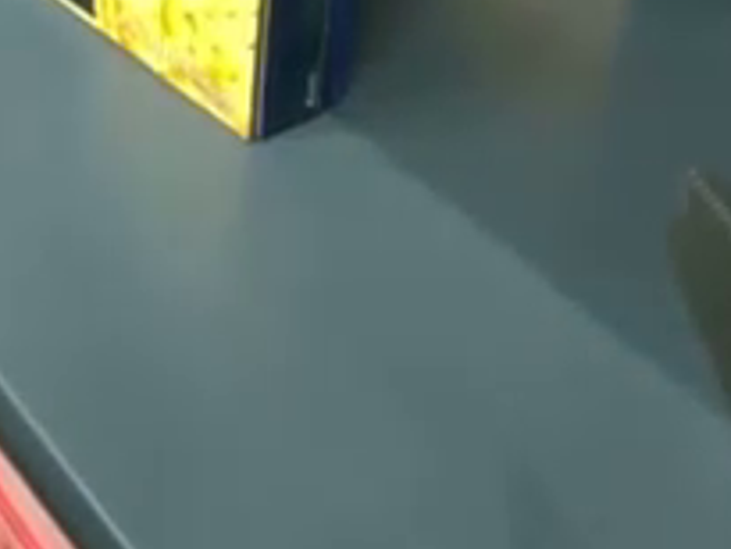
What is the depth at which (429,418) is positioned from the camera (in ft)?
0.890

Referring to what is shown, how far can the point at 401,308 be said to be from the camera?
0.965 feet

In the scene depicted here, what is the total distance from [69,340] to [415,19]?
17.4cm

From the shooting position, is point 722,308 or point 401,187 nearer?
point 722,308

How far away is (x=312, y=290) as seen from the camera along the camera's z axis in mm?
293

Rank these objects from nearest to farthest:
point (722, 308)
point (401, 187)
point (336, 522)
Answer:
point (722, 308), point (336, 522), point (401, 187)

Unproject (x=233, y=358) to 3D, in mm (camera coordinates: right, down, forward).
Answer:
(-32, 20, 274)

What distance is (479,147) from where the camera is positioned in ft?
1.126

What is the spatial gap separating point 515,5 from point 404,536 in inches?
8.33

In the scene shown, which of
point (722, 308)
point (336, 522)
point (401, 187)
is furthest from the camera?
point (401, 187)

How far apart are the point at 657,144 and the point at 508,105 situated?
4.3cm

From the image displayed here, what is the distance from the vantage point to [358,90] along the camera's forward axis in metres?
0.355

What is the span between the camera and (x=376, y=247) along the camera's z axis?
1.012 feet

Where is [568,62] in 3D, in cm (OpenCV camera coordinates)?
(6.1, -6.7, 37.9)

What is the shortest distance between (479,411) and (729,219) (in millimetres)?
161

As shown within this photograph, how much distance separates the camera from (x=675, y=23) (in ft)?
1.315

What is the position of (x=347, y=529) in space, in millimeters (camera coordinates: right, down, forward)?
(-5, 53, 247)

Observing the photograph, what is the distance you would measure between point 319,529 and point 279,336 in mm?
53

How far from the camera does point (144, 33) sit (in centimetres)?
33.4

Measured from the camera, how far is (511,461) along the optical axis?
0.874 ft

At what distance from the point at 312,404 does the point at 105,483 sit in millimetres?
51
